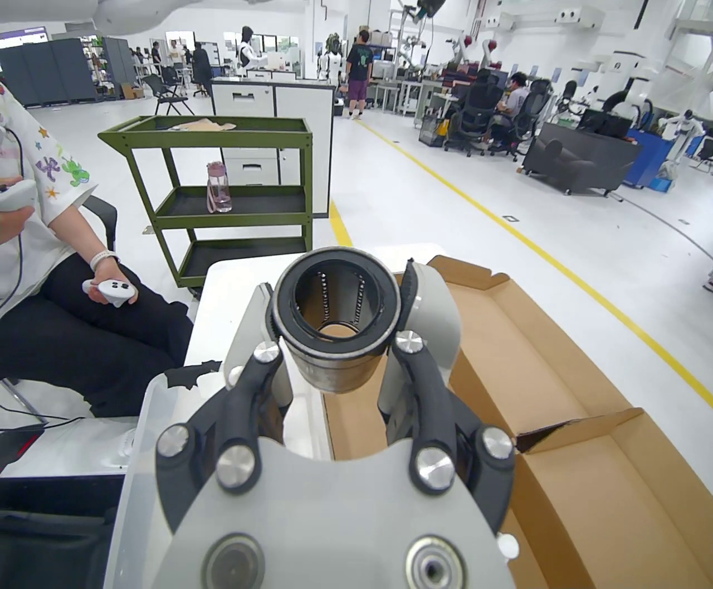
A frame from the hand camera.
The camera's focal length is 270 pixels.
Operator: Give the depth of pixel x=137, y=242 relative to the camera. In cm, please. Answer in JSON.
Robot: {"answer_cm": 173.5}
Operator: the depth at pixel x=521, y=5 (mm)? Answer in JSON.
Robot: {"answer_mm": 4357}
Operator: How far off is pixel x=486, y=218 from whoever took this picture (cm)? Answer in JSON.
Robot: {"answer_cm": 214.6}
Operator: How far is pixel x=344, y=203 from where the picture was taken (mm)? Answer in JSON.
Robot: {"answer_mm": 2283}
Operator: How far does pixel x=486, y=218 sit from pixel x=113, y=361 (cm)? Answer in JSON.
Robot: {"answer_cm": 239.7}
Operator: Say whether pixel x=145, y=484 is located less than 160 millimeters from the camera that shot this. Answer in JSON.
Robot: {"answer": false}
